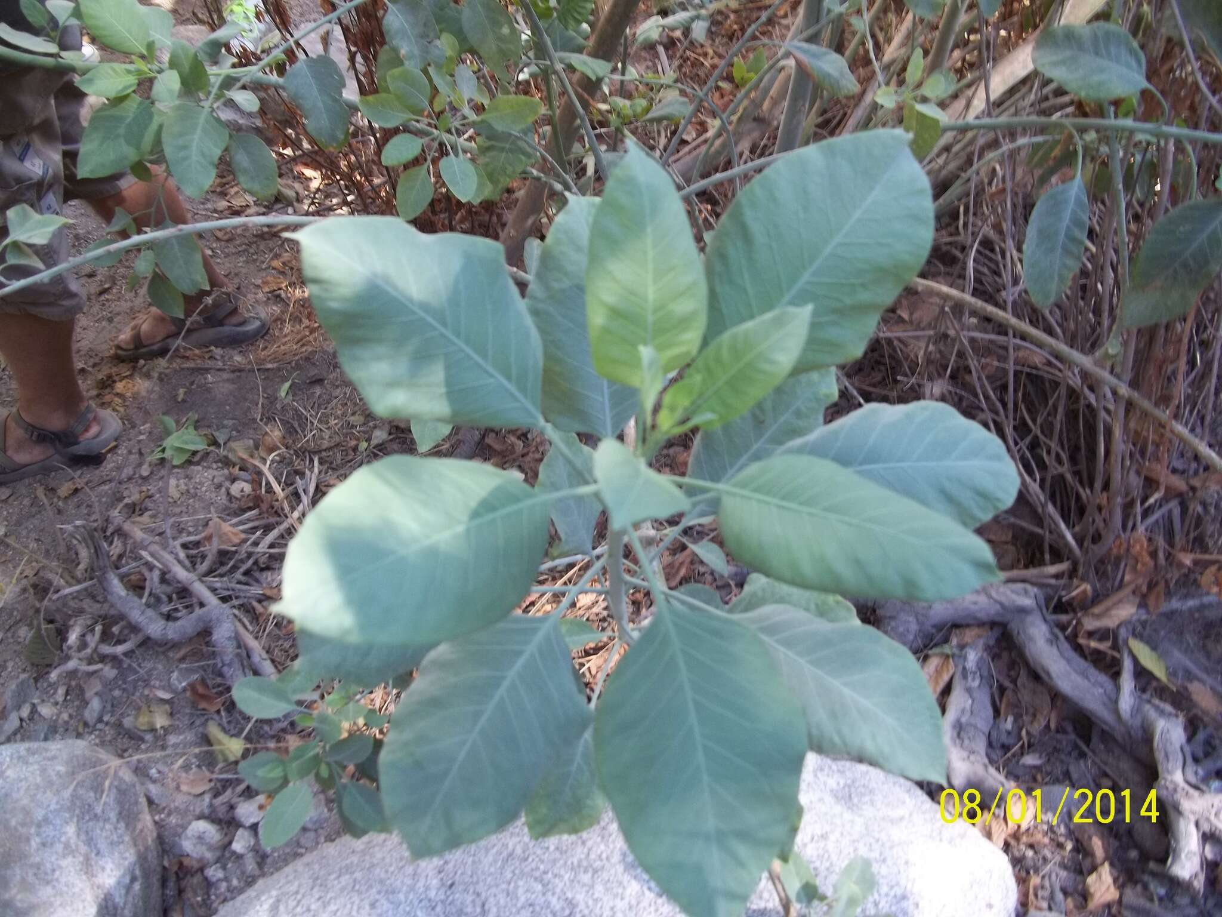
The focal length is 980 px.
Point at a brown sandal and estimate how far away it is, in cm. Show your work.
Position in the image: (206, 329)
Opposite edges: (115, 354), (264, 312)
Span in pixels = sqrt((264 - 115)^2 + (354 - 312)^2) = 155 px
Real span ≈ 25.2 cm
Depth = focal length * real span / span in pixels = 980 * 25.2 / 155 = 159.3 cm
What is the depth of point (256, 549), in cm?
135.8
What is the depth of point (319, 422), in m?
1.50
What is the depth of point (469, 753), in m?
0.64
